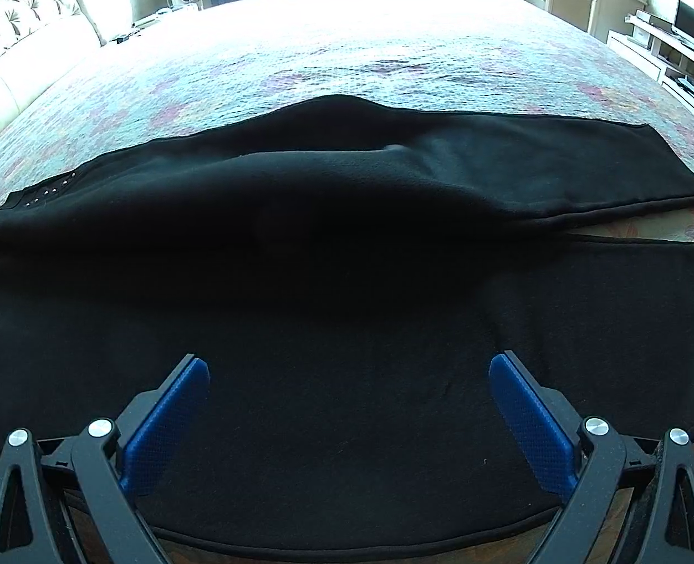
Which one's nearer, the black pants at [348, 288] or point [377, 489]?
Going with point [377, 489].
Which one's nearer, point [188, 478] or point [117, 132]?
Going with point [188, 478].
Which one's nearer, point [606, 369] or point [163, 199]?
Going with point [606, 369].
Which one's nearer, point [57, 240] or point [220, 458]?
Going with point [220, 458].
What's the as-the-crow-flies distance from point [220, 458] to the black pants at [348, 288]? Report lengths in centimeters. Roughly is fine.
Close to 11 centimeters.
